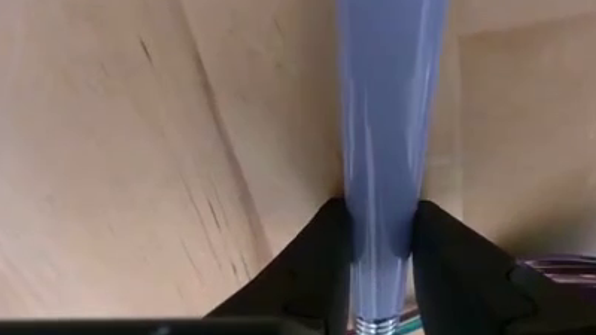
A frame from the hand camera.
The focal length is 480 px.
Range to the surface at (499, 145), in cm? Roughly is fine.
8
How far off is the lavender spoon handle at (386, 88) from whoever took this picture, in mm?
76
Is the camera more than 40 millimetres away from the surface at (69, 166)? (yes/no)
yes
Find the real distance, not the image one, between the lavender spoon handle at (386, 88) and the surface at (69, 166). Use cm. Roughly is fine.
6
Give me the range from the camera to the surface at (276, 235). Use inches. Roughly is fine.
4
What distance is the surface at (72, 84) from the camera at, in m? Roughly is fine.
0.08
